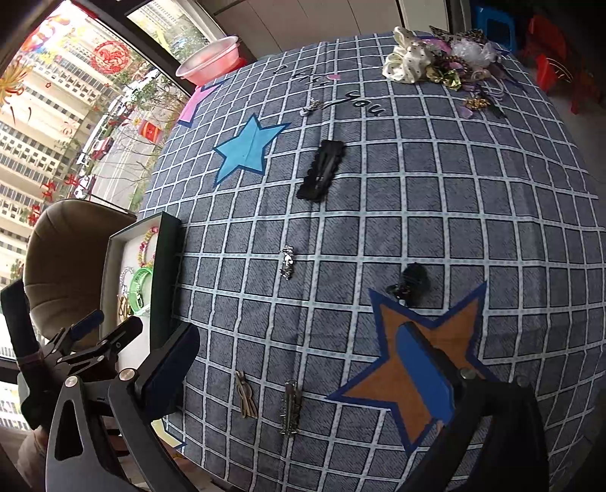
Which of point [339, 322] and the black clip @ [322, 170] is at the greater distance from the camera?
The black clip @ [322, 170].

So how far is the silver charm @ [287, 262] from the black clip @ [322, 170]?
4 inches.

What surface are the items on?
They are on a table covered with a dark grey-blue cloth with a white grid pattern.

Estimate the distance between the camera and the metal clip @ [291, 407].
7 inches.

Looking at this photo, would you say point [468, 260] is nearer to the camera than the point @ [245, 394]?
Yes.

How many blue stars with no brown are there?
There is one light blue star.

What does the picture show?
Robot grippers reach over a table scattered with hair clips and small accessories, with star shapes on the cloth and a box of bracelets to the left.

